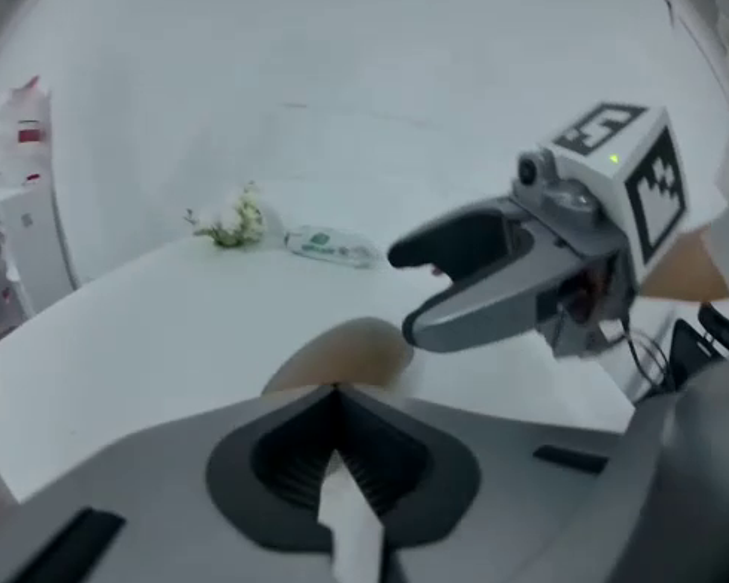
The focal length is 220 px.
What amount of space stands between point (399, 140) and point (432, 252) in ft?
1.26

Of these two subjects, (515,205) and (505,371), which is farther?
(505,371)

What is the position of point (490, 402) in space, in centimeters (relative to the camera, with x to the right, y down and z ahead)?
(13.7, 11.9, 21.9)

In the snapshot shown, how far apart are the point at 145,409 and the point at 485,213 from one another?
302 mm

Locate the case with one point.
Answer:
(354,350)

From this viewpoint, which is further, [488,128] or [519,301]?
[488,128]

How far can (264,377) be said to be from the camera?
0.18m

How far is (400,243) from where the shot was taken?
17.6 cm

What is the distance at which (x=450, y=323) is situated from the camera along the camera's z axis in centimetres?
9.1

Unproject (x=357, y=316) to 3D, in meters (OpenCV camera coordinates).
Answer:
(-0.009, 0.034, 0.307)

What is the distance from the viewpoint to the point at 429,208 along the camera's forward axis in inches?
19.53

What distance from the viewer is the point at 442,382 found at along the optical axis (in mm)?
233

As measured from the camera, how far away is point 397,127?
41.4 cm

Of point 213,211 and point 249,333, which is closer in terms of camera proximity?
point 249,333

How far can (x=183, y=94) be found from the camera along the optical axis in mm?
342

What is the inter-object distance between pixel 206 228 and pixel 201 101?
0.38 m

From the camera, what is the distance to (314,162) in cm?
45.1

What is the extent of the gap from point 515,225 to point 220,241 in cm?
49.0
